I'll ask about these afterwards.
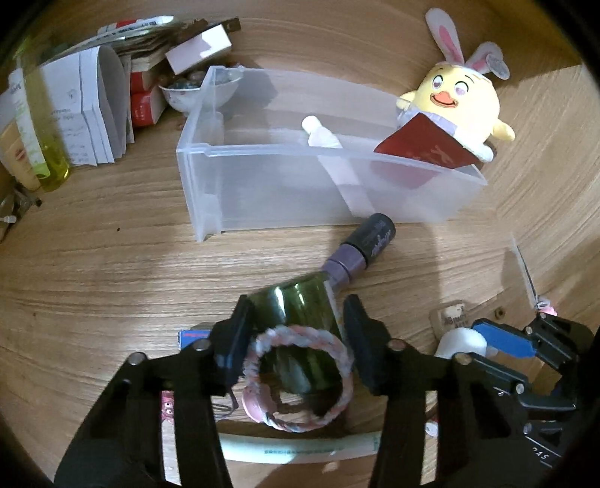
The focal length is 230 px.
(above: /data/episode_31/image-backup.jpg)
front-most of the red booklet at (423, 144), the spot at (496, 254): the red booklet at (423, 144)
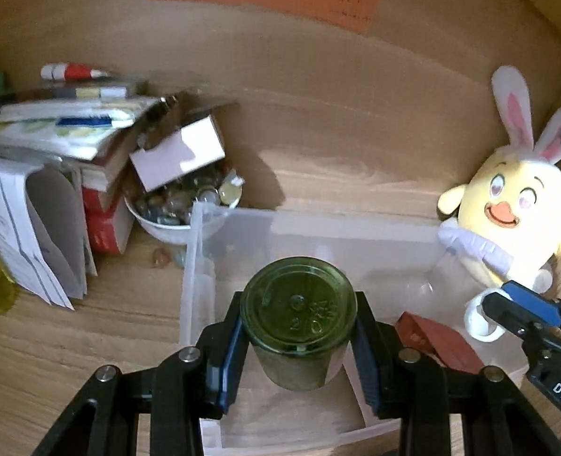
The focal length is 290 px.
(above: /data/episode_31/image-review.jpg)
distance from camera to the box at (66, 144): 13.1 centimetres
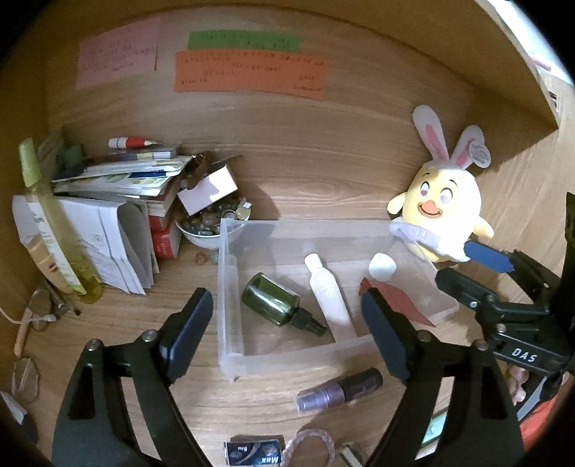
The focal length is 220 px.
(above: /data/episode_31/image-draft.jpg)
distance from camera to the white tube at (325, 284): 27.0 centimetres
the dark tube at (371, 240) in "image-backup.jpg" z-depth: 15.4 centimetres
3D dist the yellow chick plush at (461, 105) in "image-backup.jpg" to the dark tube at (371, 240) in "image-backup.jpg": 27.8 centimetres
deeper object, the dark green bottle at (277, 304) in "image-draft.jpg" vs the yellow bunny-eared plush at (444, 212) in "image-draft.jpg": the yellow bunny-eared plush
